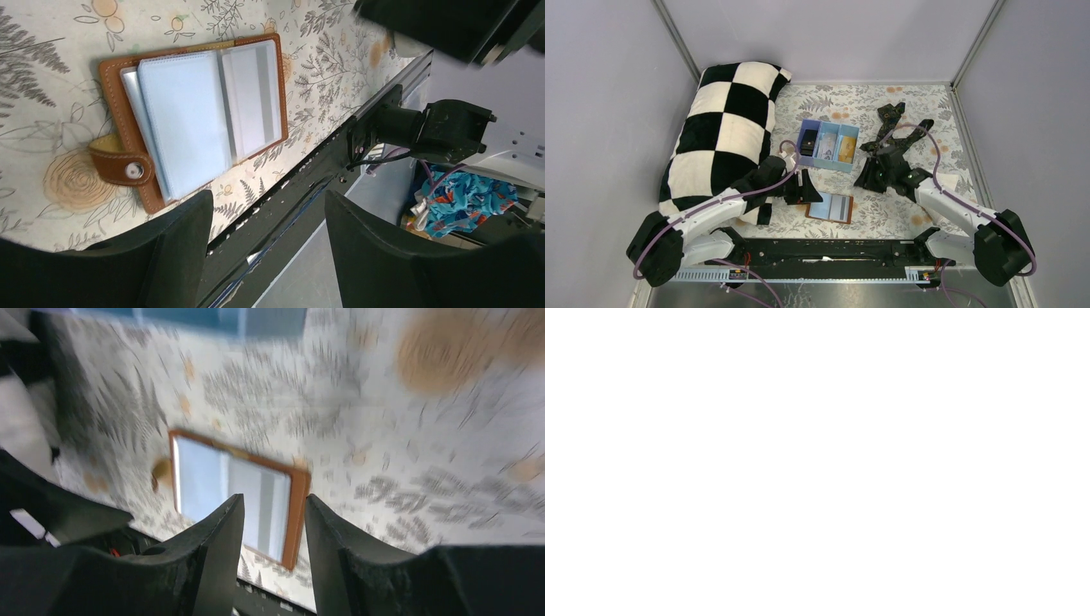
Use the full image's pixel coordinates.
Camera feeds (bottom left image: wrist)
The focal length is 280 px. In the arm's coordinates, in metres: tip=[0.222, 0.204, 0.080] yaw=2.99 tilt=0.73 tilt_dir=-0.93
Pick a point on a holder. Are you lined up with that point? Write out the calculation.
Holder: pixel (273, 506)
Where the gripper would land if lowered straight down: (328, 457)
Gap right in the image ≈ -0.043 m
Gap up in the image ≈ -0.051 m
Image right, in the arm's axes = (cos(yaw), sin(yaw)) = (cos(2.99), sin(2.99)) = (-0.989, 0.151)
Image up, in the arm's axes = (-sin(yaw), cos(yaw)) = (-0.151, -0.989)
Move = gap right × image right + gap up × image up = -0.043 × (-0.989, 0.151) + (-0.051) × (-0.151, -0.989) = (0.050, 0.044) m
Goal = tip + move = (0.222, 0.204) + (0.050, 0.044) = (0.272, 0.248) m
Length of the move = √(0.050² + 0.044²) = 0.067 m
Lined up (within 0.02 m)? 0.067 ≥ 0.02, so no
